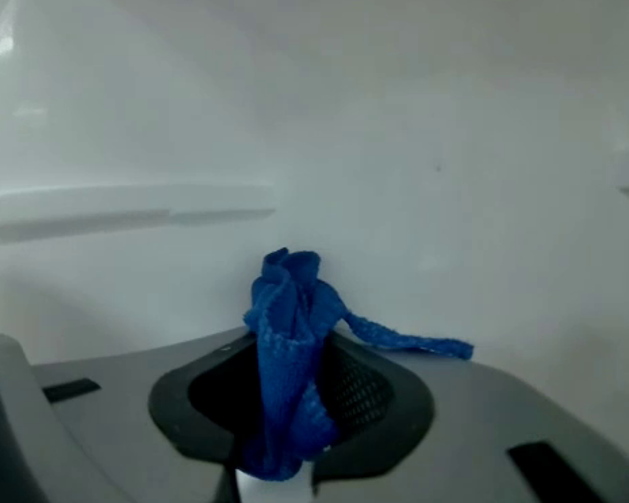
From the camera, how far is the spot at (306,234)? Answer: Close to 13.9 centimetres.
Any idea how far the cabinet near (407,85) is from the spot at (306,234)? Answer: Around 10.9 centimetres.
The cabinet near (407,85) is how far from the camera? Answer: About 8.3 centimetres from the camera.
